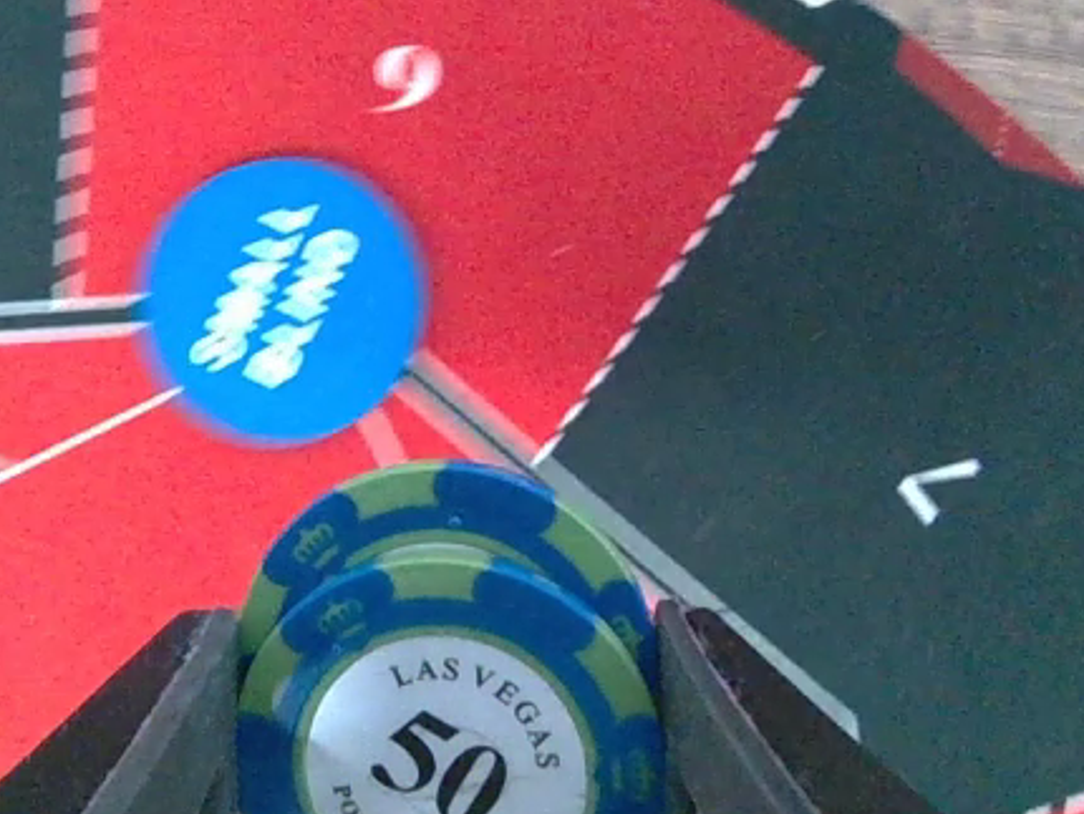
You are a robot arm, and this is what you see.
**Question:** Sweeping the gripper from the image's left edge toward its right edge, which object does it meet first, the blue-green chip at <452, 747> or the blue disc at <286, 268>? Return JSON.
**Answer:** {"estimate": "the blue disc"}

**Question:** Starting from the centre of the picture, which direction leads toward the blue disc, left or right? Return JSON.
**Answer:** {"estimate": "left"}

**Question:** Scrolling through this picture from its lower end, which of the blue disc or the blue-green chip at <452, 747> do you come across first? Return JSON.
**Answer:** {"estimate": "the blue-green chip"}

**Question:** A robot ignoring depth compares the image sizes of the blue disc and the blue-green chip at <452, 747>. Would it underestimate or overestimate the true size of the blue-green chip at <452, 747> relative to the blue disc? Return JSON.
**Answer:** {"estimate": "overestimate"}

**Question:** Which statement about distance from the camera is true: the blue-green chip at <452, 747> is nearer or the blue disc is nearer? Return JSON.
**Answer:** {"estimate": "the blue-green chip is nearer"}

